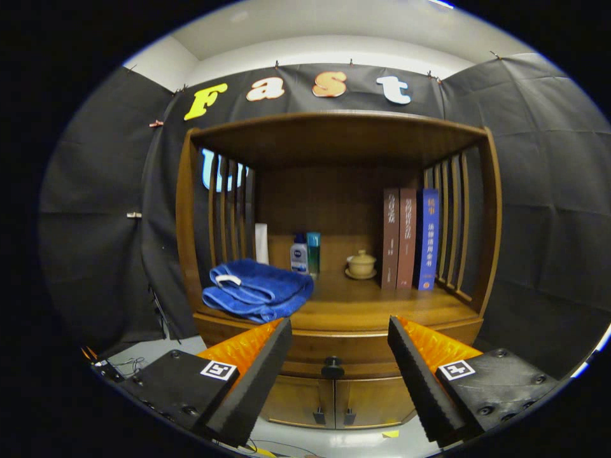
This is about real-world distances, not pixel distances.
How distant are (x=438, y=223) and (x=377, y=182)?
256mm

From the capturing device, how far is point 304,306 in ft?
1.245

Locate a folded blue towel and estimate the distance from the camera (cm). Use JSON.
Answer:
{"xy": [257, 290], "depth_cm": 35.3}

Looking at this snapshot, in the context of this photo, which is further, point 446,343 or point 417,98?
point 417,98

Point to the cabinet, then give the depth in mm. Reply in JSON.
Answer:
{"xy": [337, 254], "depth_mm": 620}

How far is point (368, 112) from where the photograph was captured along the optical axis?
25.7 cm

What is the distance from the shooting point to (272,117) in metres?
0.283

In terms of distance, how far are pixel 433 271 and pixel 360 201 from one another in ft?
1.020

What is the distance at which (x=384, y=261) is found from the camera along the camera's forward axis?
1.451 ft

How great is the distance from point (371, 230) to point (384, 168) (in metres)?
0.222

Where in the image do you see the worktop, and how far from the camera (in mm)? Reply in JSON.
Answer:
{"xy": [375, 305], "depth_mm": 359}

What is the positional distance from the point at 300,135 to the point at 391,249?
1.100 ft

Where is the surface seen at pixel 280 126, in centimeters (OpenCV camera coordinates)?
(-4.8, -19.4, 30.6)

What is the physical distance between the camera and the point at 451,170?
1.211 ft

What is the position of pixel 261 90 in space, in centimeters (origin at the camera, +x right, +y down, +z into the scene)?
(-32.2, -98.6, 99.6)

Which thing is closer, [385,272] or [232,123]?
[232,123]

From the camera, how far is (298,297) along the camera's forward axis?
0.386m

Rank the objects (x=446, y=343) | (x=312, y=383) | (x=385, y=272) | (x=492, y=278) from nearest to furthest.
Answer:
(x=446, y=343), (x=492, y=278), (x=312, y=383), (x=385, y=272)

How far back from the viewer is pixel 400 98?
2.970ft

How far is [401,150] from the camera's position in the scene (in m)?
0.397
